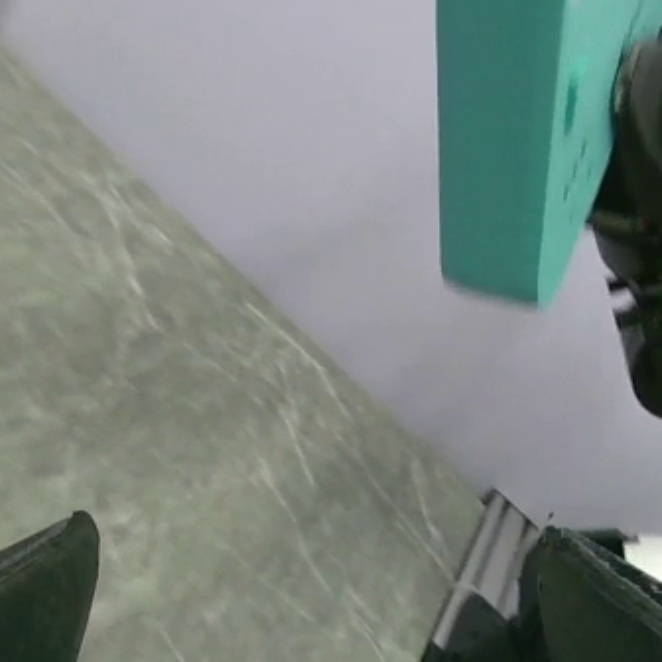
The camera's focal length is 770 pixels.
my fingertips and the teal socket block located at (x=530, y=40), less than 5 centimetres apart? no
